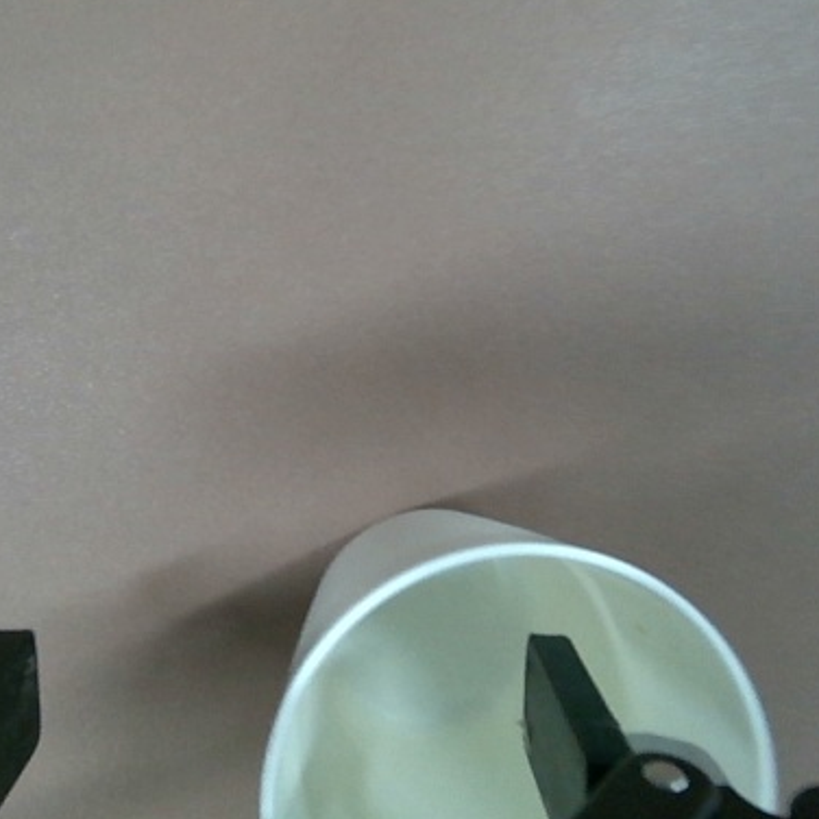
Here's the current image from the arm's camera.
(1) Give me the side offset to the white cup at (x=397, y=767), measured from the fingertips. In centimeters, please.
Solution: Probably 2.5 centimeters right.
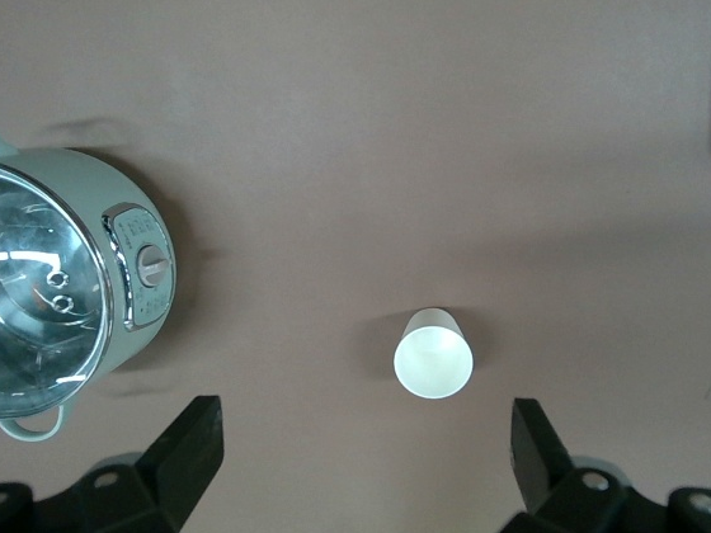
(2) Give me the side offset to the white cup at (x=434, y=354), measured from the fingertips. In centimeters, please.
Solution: Probably 4.6 centimeters right.
